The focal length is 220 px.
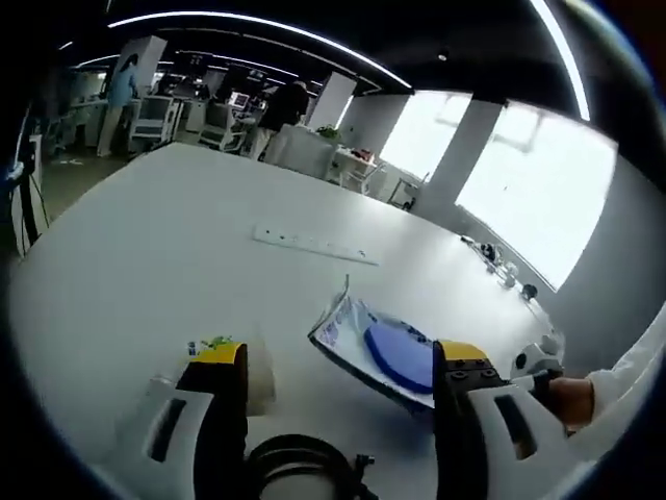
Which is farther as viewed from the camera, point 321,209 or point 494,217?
point 494,217

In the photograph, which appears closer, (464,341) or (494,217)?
(464,341)

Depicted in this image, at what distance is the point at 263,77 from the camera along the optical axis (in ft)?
7.746

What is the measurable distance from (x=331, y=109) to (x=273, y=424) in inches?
236.70

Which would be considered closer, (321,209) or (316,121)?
(321,209)

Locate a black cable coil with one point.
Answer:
[302,464]

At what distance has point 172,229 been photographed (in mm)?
297

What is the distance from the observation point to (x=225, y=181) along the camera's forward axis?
1.786ft

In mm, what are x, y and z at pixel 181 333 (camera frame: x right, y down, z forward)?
(-174, 94, 181)

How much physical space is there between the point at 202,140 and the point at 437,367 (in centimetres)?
299.4

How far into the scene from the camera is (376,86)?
4435 millimetres

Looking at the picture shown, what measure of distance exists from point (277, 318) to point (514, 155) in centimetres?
293.2

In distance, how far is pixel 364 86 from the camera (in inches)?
189.72

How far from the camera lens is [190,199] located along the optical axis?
0.397 meters

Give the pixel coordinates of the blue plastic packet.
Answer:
[380, 349]

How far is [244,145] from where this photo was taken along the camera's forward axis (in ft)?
7.876

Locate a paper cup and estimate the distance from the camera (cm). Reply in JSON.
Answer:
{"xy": [260, 380], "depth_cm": 14.2}

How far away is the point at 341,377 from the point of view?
23.2 cm

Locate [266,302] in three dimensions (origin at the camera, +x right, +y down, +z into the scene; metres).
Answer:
(-0.101, 0.075, 0.283)

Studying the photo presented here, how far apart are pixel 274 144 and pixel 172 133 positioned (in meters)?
2.315
